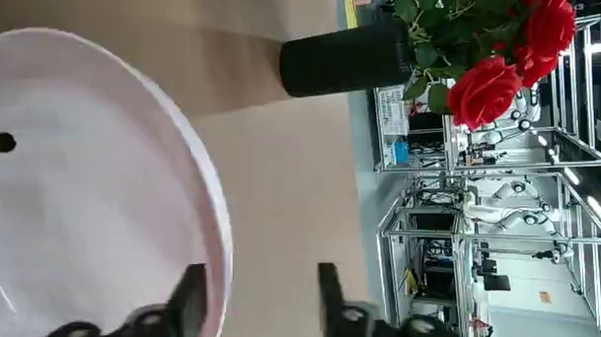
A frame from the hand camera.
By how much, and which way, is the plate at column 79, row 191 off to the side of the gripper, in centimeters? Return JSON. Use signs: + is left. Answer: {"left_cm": 9.6}
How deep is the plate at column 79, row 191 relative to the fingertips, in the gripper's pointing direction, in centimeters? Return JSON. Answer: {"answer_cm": 3.9}
